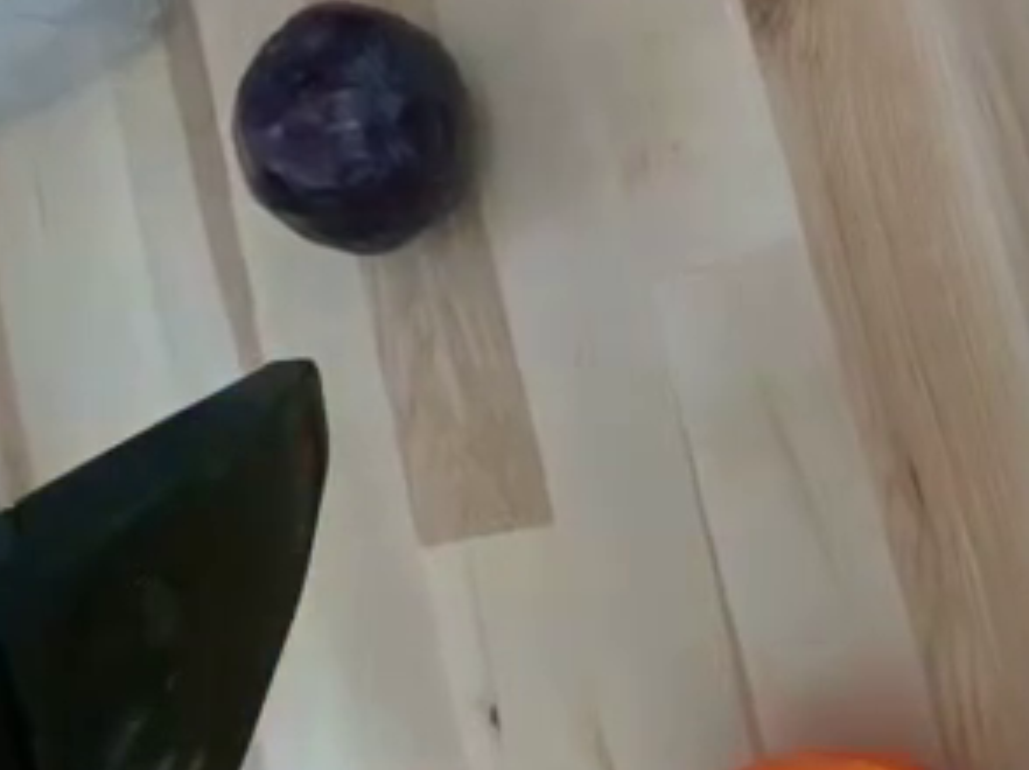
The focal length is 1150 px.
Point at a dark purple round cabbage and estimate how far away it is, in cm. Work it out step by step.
Pixel: (351, 110)
Edge pixels: (269, 42), (442, 215)
Span in pixels = sqrt((442 - 269)**2 + (215 - 42)**2) = 245 px
Physical span ~ 6.2 cm
Distance from the camera = focal length * physical span / span in pixels = 1150 * 6.2 / 245 = 29.1 cm
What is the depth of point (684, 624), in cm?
28.8
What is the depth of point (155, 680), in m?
0.074
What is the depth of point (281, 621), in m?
0.096
